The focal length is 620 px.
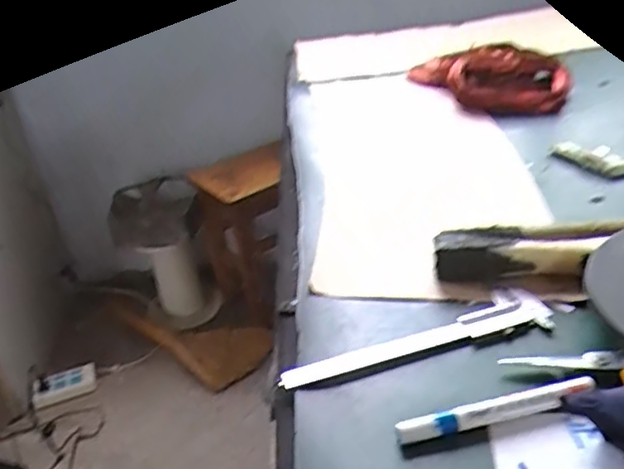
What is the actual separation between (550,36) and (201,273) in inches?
44.96

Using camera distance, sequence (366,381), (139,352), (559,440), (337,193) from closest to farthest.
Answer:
1. (559,440)
2. (366,381)
3. (337,193)
4. (139,352)

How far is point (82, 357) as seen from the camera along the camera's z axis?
174.3cm

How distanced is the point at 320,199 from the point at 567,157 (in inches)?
12.98

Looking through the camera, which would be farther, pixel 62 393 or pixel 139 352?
pixel 139 352

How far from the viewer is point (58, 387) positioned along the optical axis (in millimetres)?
1503

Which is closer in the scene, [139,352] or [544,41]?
[544,41]

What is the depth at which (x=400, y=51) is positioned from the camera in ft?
4.708

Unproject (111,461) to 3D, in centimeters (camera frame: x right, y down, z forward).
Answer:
(-44.7, 50.6, 137.3)

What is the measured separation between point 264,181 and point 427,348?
46.82 inches

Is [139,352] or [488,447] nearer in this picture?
[488,447]

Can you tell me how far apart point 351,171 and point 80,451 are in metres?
1.003

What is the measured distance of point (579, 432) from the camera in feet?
1.371

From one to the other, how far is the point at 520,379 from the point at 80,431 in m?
1.197

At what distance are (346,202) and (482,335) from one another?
0.282m

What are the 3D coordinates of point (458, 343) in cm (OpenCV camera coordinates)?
(12.0, 8.9, 50.6)

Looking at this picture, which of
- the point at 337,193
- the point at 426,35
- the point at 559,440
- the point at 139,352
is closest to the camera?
the point at 559,440

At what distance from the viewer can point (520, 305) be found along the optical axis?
535 mm

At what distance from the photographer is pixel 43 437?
1466 mm

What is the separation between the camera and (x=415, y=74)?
1180 millimetres

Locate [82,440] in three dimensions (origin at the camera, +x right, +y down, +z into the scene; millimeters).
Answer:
(-517, 463, 1388)

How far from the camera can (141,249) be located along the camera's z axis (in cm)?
167.6

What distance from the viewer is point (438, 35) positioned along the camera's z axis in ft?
4.727
